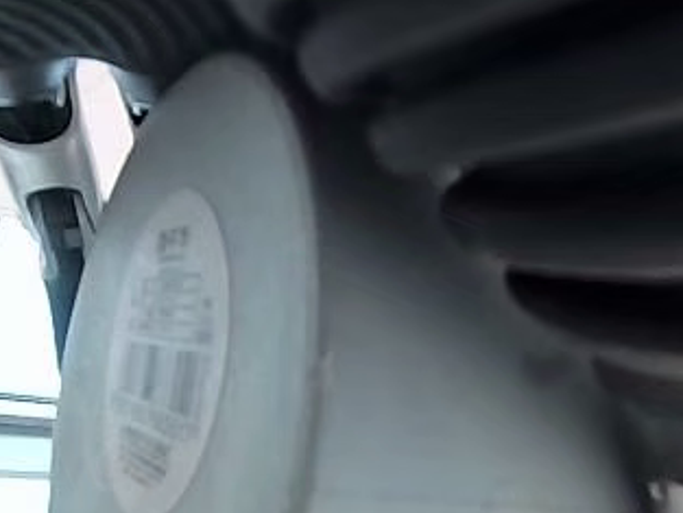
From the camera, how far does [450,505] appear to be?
6.4 centimetres

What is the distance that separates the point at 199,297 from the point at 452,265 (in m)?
0.03

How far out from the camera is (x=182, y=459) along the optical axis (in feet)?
0.24

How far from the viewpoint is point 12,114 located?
114 mm

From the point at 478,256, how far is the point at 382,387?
1.7 cm

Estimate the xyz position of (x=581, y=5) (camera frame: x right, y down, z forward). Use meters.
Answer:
(0.017, -0.018, 0.050)

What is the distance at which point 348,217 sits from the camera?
0.06m

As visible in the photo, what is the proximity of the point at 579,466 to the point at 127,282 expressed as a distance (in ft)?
0.21

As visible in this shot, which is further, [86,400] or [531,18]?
[86,400]

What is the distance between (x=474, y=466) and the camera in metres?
0.07

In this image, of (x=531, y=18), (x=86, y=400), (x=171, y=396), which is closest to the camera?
(x=531, y=18)

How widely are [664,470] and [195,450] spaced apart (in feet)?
0.17

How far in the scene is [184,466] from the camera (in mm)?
74

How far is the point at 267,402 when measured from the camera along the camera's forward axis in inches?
2.51

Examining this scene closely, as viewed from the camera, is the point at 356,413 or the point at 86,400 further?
the point at 86,400

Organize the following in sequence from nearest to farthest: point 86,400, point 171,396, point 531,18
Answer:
point 531,18, point 171,396, point 86,400

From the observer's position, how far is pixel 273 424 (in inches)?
2.46

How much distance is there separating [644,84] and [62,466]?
9.6 cm

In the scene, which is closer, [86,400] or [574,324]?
[574,324]

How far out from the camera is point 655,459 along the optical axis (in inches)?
2.75

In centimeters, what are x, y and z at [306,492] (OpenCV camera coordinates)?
(-0.3, 2.2, 5.9)

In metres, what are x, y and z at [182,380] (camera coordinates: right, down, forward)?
(-0.019, 0.014, 0.076)
